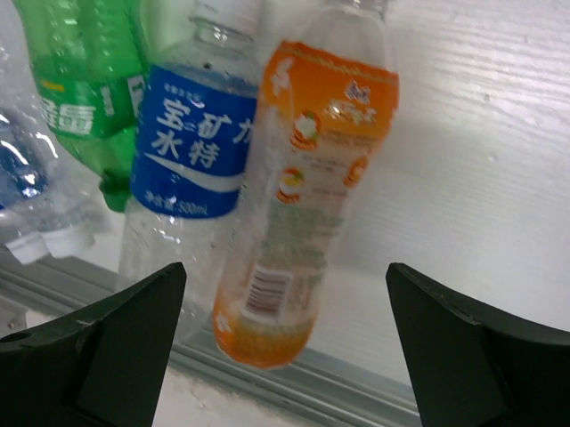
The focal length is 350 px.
**Question:** To switch this shot from landscape to portrait, suppose you rotate it a quarter turn to the right, clockwise. Would the white cap near column 238, row 15 then sit above or below the green bottle near column 85, row 62?
**Answer:** below

**Question:** If the white cap near column 238, row 15 were moved slightly leftward in the frame, would it get farther from the green bottle near column 85, row 62 in the image?
**Answer:** no

